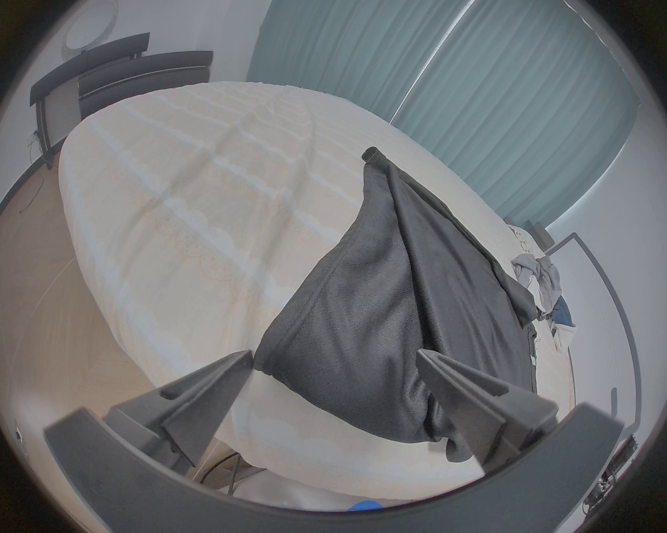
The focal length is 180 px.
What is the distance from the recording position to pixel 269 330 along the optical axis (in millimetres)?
97

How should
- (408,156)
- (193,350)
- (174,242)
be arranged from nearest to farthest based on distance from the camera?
1. (193,350)
2. (174,242)
3. (408,156)

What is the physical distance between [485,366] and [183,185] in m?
0.367

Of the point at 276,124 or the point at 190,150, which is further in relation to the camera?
the point at 276,124

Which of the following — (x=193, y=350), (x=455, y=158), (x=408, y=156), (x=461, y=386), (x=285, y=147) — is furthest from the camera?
(x=455, y=158)

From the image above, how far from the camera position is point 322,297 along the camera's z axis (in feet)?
0.401

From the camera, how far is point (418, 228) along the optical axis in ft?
0.745

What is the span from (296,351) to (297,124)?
15.06 inches

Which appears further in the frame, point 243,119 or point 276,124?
point 276,124

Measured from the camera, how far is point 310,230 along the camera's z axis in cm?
16.1

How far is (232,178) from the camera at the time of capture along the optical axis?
0.158 metres

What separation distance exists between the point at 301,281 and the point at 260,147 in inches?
7.76

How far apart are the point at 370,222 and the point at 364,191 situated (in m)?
0.072

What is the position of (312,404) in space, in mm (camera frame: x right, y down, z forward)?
(-12, 81, 89)

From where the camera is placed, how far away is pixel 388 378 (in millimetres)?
109

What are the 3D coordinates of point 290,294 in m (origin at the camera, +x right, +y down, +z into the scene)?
(-0.029, 0.019, 0.122)

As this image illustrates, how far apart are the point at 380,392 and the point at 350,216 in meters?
0.167

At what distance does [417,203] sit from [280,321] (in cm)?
28.4

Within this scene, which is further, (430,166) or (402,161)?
(430,166)

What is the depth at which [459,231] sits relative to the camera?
31.7 centimetres

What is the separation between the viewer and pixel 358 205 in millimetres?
213

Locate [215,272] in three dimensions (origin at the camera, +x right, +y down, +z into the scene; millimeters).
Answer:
(-79, 4, 108)

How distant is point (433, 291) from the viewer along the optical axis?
168 mm
